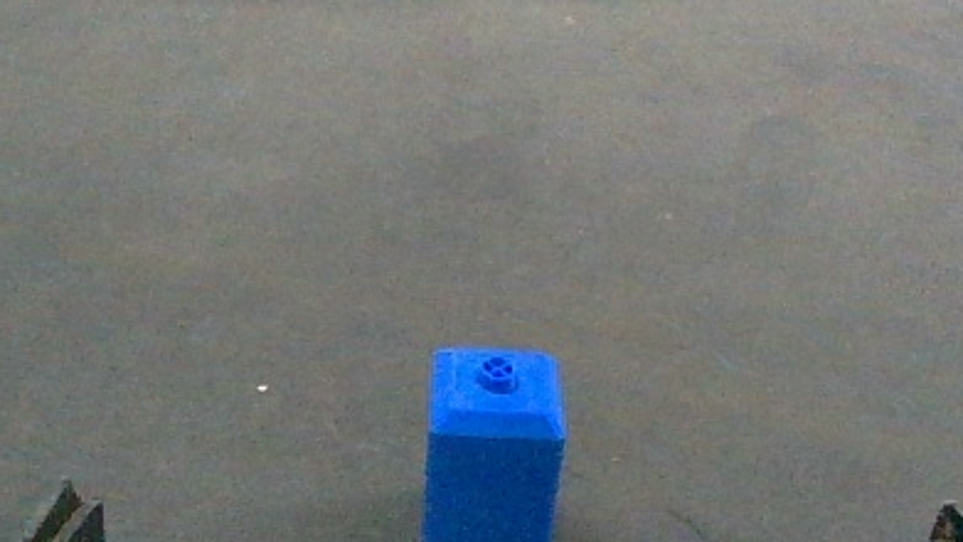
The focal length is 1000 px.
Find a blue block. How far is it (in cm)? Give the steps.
Position in the image: (498, 417)
Endpoints: (426, 461), (559, 468)
Size in pixels = √((559 - 426)² + (468 - 461)²) = 133 px
True size ≈ 4.3 cm
Distance = focal length · true size / size in pixels = 1000 · 4.3 / 133 = 32.3 cm
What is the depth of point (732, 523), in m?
0.381
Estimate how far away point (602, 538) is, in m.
0.371
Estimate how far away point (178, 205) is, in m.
0.590
